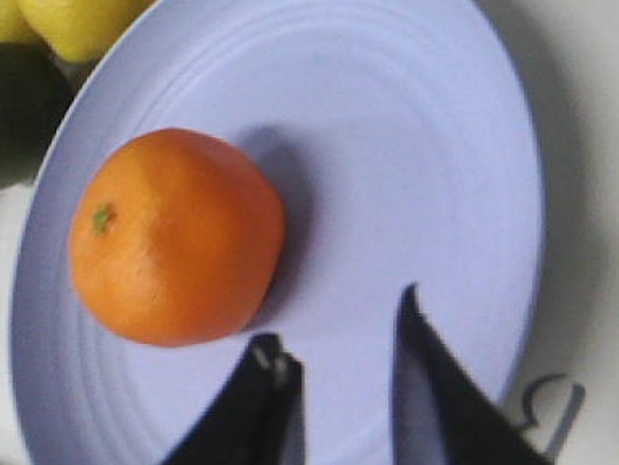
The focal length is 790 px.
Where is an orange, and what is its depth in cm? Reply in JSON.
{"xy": [176, 238], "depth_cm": 23.4}
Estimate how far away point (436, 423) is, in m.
0.085
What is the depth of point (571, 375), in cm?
21.1
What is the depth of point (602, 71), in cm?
22.9
